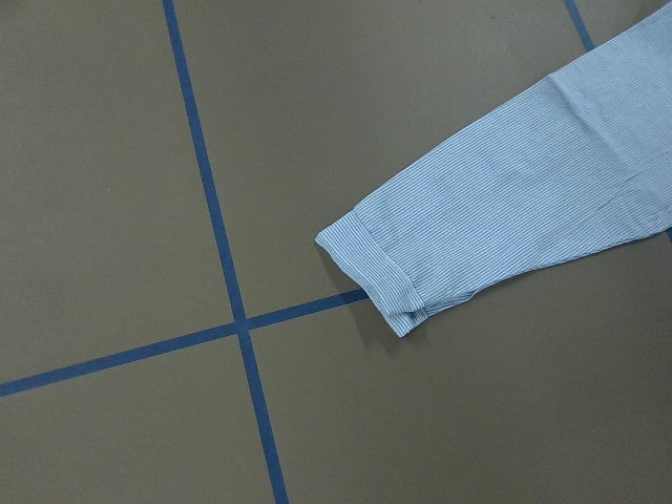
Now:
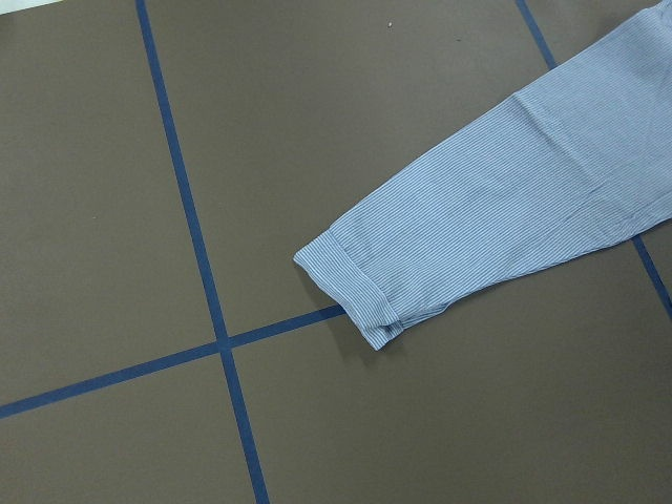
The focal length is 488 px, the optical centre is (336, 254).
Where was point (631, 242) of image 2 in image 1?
[666, 234]
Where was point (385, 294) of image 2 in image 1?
[411, 279]
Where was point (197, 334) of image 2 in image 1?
[215, 315]
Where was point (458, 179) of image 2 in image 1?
[488, 162]
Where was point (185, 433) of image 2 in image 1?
[200, 415]
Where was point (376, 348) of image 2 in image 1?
[400, 334]
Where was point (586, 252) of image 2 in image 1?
[619, 243]
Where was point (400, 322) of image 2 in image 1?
[425, 309]
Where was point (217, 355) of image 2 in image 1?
[235, 336]
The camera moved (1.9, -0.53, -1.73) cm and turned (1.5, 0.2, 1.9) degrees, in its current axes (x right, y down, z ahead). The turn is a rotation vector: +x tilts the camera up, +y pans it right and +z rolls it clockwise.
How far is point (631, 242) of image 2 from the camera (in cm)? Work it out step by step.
In image 1: (666, 234)
Lens distortion: small
With the camera's turn undone = (666, 234) rotated by (-1.5, -0.2, -1.9) degrees = (663, 236)
Disparity in x = 663 - 631 = 32 px
Pixels from centre = 663 - 336 = 327 px
Depth = (focal length * move right - pixels from centre * move ahead) / disparity = (488 * 1.9 - 327 * (-1.73)) / 32 = (927.2 - (-565.71)) / 32 = 1492.91 / 32 = 46.7 cm
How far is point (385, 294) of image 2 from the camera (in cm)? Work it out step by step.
In image 1: (411, 279)
Lens distortion: small
With the camera's turn undone = (411, 279) rotated by (-1.5, -0.2, -1.9) degrees = (410, 289)
Disparity in x = 410 - 385 = 25 px
Pixels from centre = 410 - 336 = 74 px
Depth = (focal length * move right - pixels from centre * move ahead) / disparity = (488 * 1.9 - 74 * (-1.73)) / 25 = (927.2 - (-128.02)) / 25 = 1055.22 / 25 = 42.2 cm
